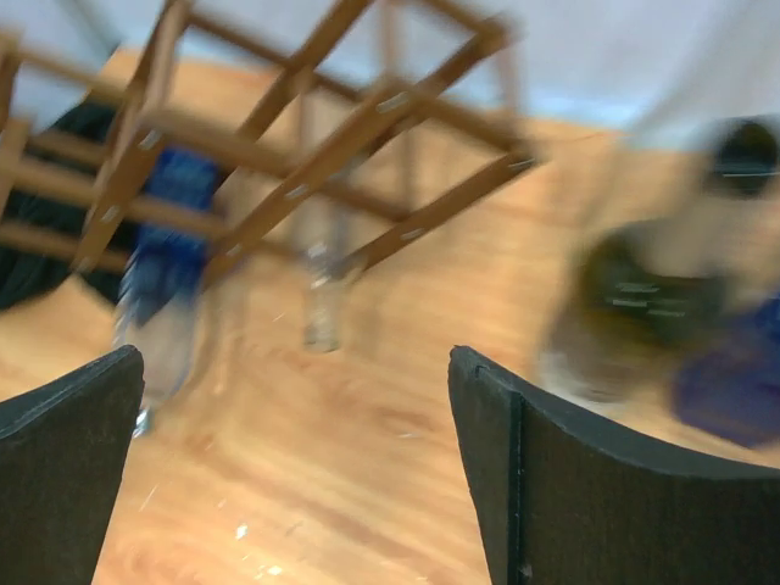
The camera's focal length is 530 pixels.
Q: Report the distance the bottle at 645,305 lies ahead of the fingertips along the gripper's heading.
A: About 7.1 centimetres along the axis.
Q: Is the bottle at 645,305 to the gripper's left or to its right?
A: Right, as far as I can tell.
